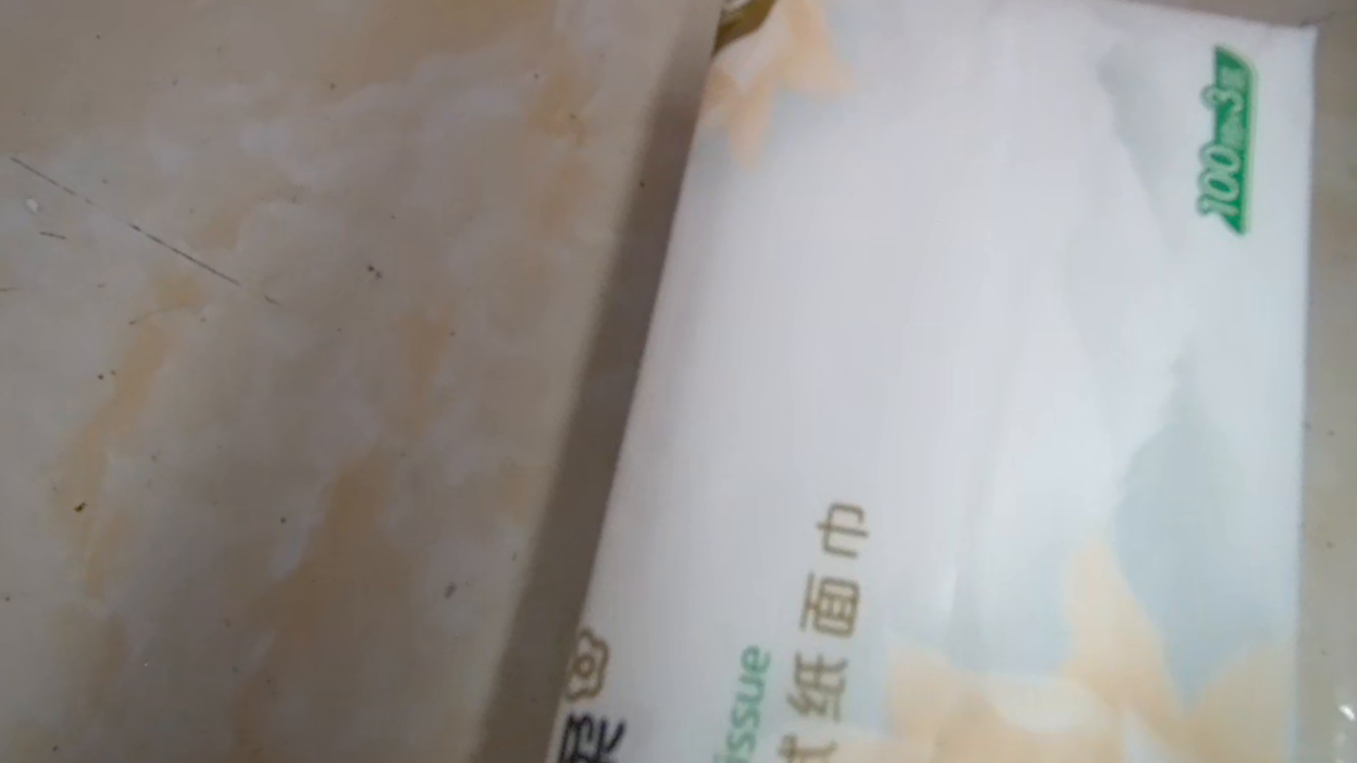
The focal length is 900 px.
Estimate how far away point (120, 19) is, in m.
0.194
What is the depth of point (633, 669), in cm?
10.3
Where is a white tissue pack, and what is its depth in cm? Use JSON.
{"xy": [919, 761], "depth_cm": 9.7}
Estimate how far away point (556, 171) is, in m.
0.183
